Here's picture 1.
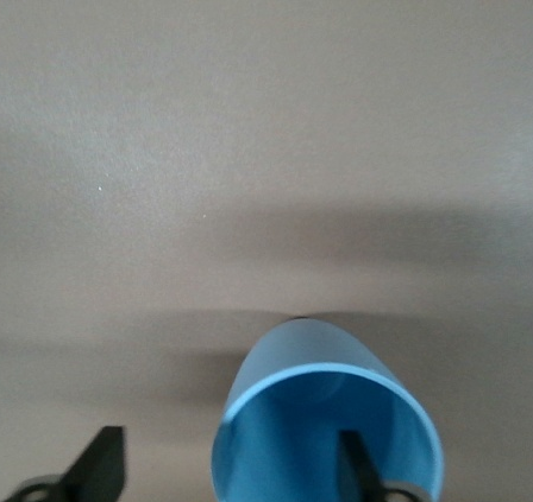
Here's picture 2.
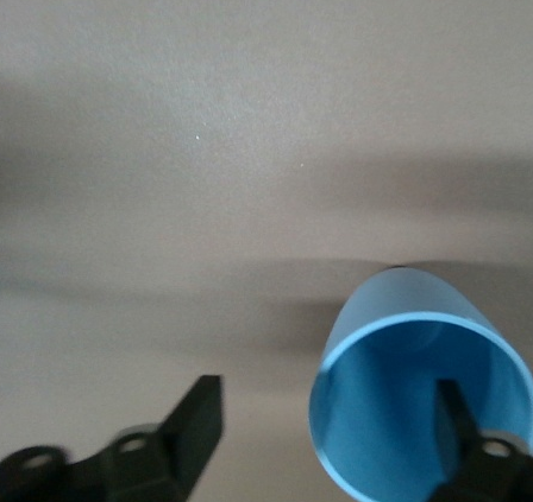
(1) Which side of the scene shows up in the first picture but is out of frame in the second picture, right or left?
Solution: right
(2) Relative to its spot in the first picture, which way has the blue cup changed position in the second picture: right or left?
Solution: right
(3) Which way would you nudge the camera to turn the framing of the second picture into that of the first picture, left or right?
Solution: right
